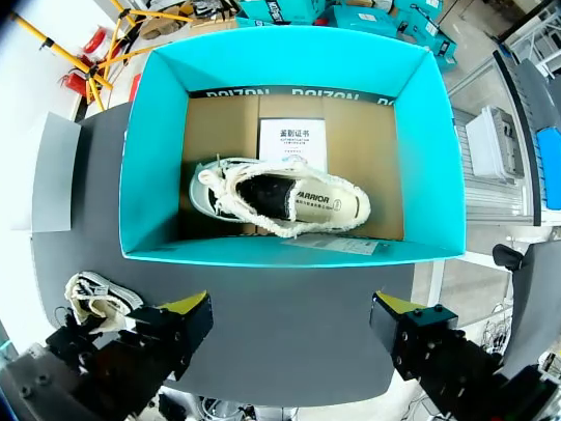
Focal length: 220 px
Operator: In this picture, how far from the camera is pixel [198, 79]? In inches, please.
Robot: 11.8
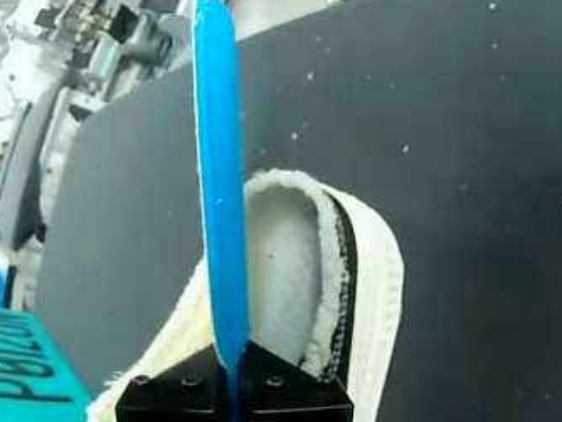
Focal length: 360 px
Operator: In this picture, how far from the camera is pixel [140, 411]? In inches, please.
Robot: 2.6
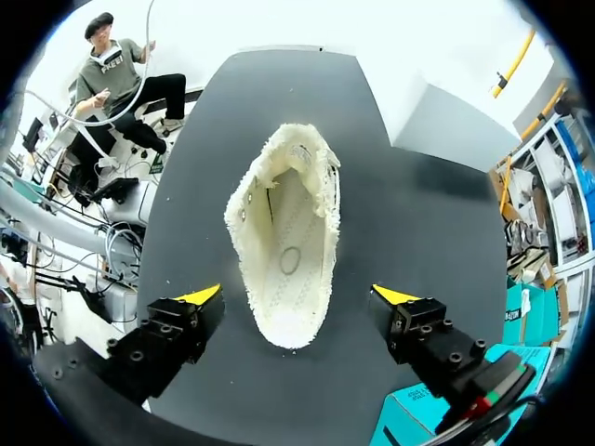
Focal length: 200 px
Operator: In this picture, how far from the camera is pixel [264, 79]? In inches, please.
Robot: 13.6
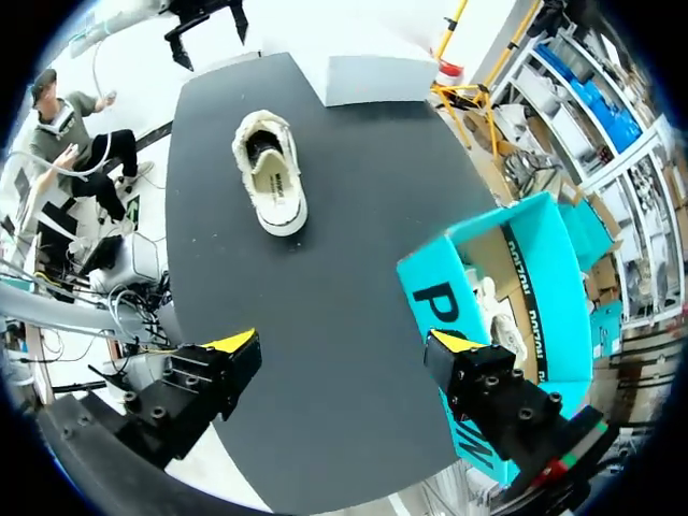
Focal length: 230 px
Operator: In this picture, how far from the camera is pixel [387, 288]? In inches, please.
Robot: 13.4
